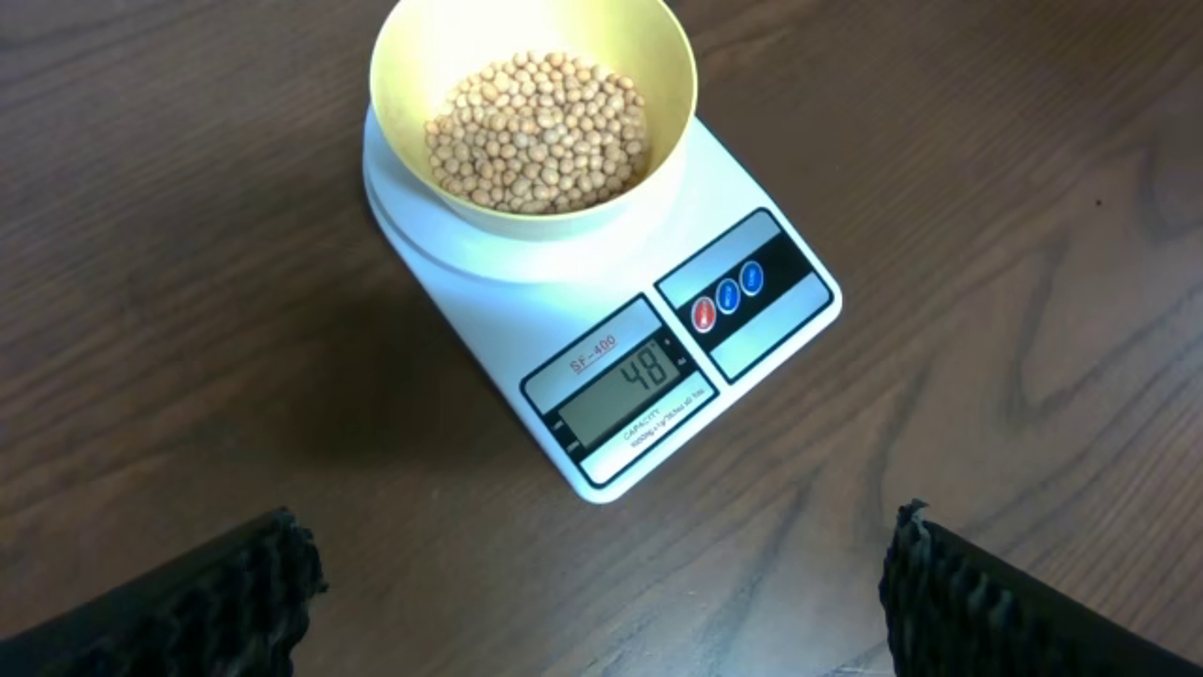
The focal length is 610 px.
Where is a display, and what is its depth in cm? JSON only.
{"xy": [645, 373], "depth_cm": 26.0}
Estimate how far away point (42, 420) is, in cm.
25.3
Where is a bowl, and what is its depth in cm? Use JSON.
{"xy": [444, 36], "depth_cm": 24.7}
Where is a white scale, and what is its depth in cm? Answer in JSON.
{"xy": [624, 322], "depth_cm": 26.3}
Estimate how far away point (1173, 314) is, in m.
0.309
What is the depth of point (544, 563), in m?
0.252
